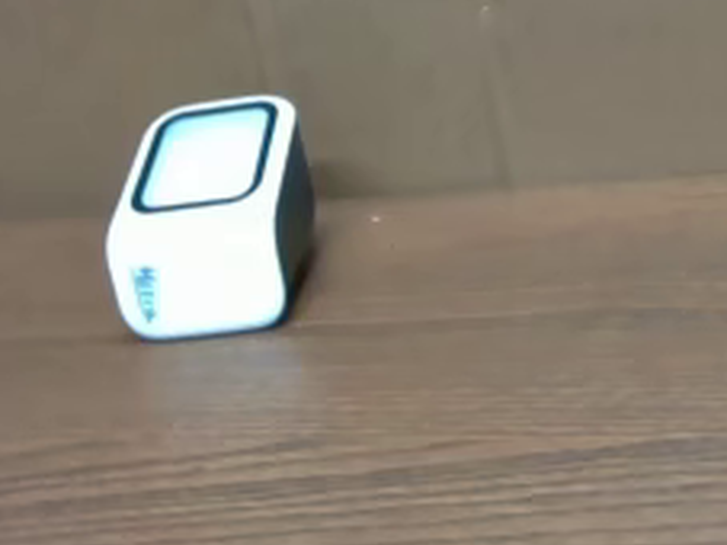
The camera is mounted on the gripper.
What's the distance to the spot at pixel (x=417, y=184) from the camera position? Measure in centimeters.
68.1cm.

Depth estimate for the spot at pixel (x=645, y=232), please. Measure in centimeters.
55.7cm.

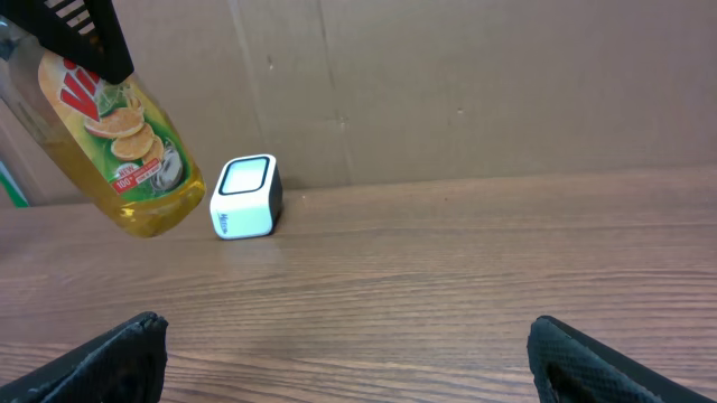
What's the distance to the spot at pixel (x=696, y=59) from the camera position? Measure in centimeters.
47.6cm.

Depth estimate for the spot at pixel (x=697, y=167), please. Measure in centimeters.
52.7cm.

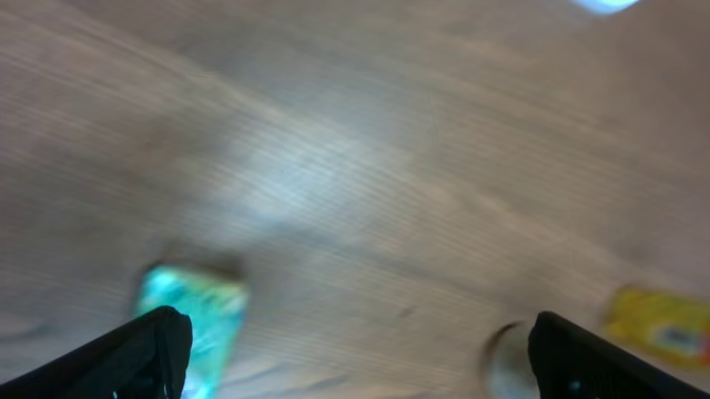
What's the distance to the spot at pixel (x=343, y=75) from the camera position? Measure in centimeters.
25.0cm.

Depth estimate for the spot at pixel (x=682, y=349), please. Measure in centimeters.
29.7cm.

